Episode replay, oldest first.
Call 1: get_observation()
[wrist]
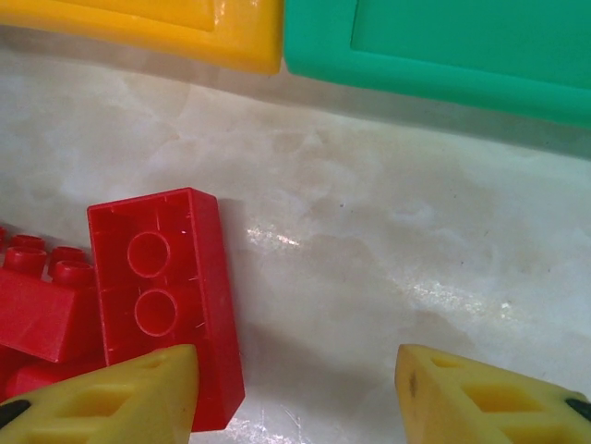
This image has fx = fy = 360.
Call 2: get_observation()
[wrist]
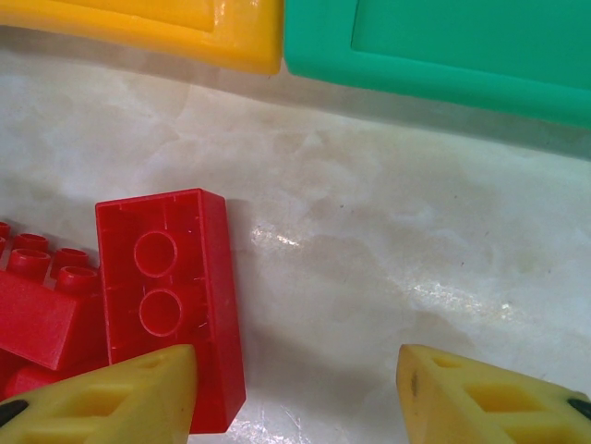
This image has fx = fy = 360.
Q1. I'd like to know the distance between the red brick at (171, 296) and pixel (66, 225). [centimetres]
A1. About 5.8 cm.

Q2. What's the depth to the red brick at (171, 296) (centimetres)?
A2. About 10.0 cm.

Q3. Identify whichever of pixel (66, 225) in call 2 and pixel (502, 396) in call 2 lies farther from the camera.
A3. Pixel (66, 225) in call 2.

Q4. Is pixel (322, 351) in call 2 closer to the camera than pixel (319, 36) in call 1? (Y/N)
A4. N.

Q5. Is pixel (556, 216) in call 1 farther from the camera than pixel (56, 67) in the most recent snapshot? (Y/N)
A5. N.

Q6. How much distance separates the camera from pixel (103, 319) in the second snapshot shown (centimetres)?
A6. About 10.2 cm.

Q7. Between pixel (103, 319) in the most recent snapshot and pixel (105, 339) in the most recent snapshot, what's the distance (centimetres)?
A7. About 0.6 cm.

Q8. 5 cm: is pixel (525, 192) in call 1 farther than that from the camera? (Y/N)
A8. Y.

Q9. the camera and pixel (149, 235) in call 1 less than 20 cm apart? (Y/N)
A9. Y.

